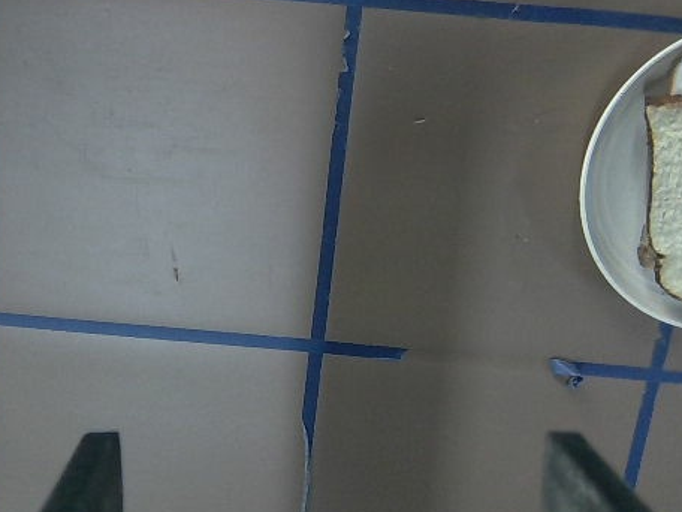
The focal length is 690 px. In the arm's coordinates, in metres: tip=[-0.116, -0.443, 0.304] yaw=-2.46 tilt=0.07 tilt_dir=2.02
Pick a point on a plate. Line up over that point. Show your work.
Plate: pixel (613, 196)
Going straight down, the gripper lands at: (302, 200)
Error right in the image ≈ 0.202 m
Error up in the image ≈ 0.001 m
Image right, in the arm's axes = (cos(yaw), sin(yaw)) = (cos(-2.46), sin(-2.46)) = (-0.777, -0.630)
Image up, in the arm's axes = (-sin(yaw), cos(yaw)) = (0.630, -0.777)
Move = error right × image right + error up × image up = 0.202 × (-0.777, -0.630) + 0.001 × (0.630, -0.777) = (-0.156, -0.128) m
Goal = tip + move = (-0.116, -0.443) + (-0.156, -0.128) = (-0.272, -0.571) m
Length of the move = √((-0.156)² + (-0.128)²) = 0.202 m
Lined up before the move (within 0.02 m)? 0.202 ≥ 0.02, so no
